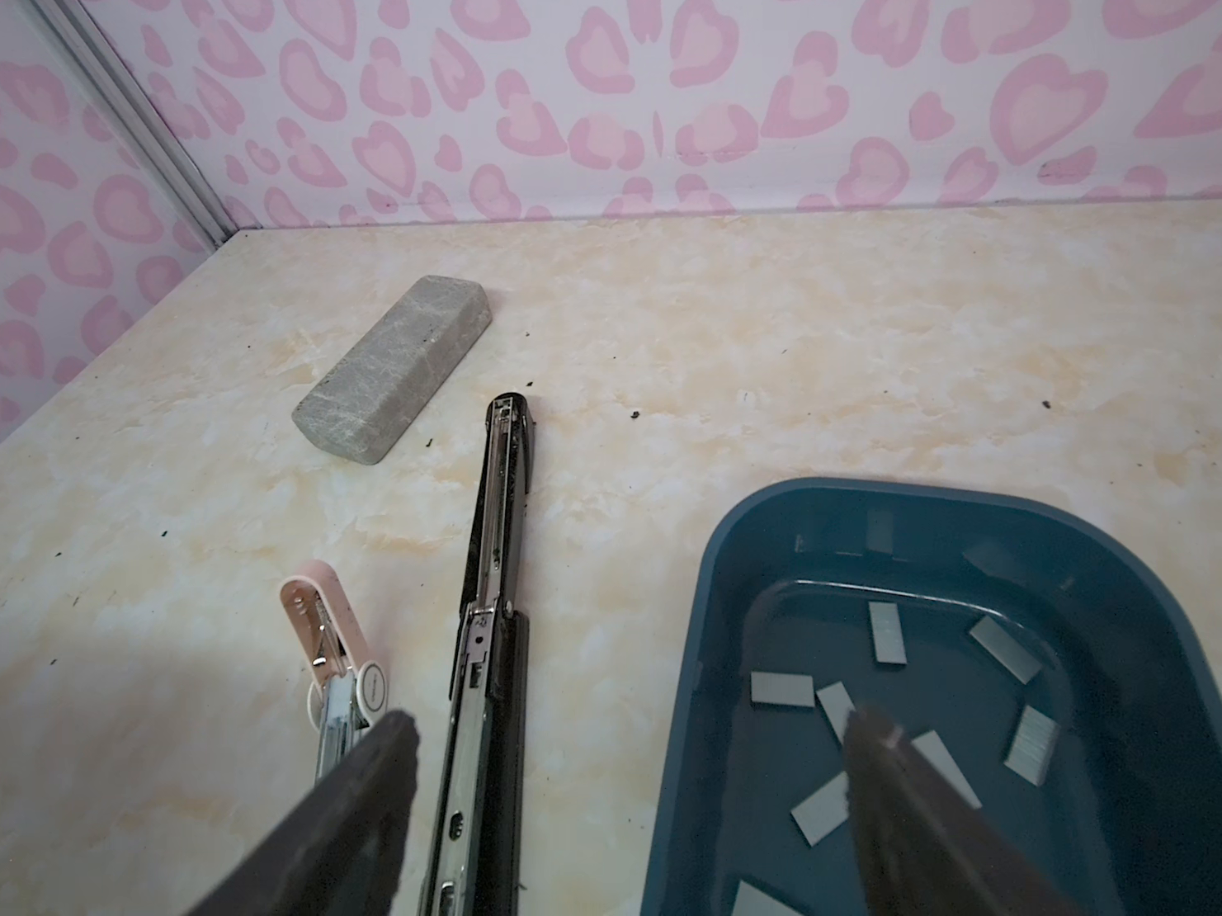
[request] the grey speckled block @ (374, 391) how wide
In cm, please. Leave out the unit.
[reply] 7.1
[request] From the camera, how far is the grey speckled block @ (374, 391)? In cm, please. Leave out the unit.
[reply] 38.9
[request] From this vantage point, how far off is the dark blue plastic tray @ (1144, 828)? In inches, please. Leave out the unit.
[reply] 7.4
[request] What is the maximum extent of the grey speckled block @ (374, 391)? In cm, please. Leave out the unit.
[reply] 16.2
